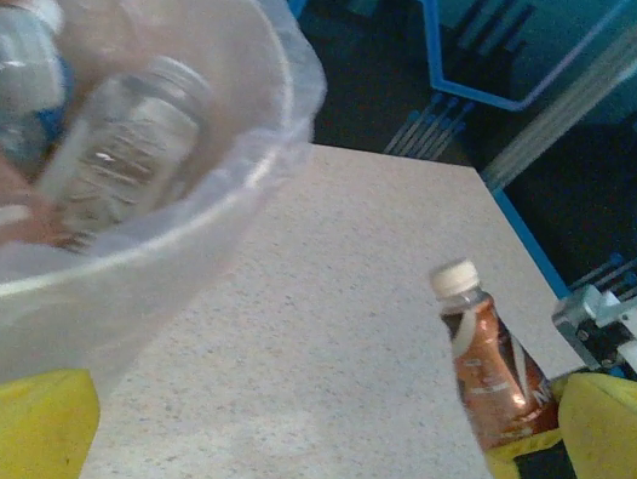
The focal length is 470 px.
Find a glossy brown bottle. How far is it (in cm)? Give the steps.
Position in the image: (488, 358)
Opposite edges: (456, 262), (522, 438)
Span in the image = √((522 - 456)² + (438 - 262)²) = 188 px
Actual span ≈ 11.7 cm
Depth = focal length · actual span / span in the image = 470 · 11.7 / 188 = 29.2 cm
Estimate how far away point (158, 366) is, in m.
0.400
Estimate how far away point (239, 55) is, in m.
0.233
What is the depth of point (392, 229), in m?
0.673
